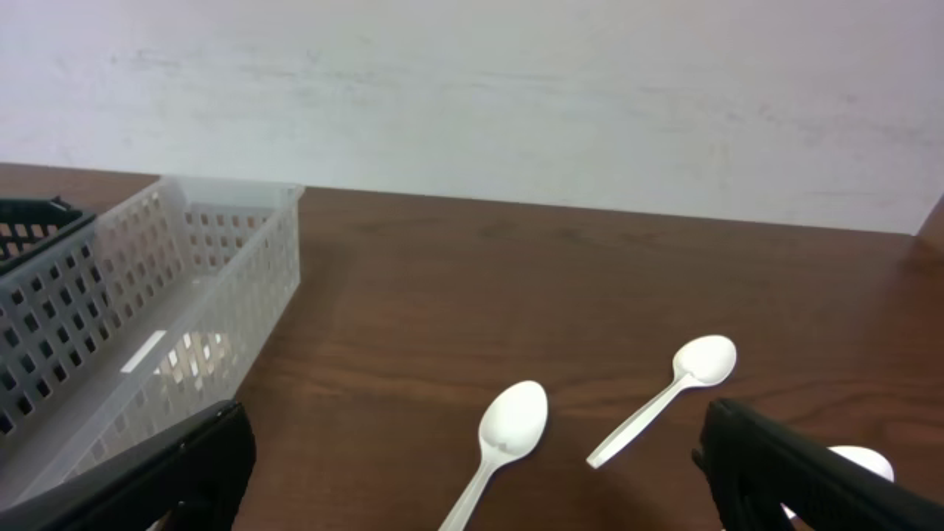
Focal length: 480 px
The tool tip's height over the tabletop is 16 cm.
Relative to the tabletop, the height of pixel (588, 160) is 6 cm.
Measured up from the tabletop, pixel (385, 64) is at 15 cm.
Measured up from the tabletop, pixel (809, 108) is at 14 cm.
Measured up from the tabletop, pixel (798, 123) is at 13 cm.
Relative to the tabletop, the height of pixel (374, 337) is 0 cm.
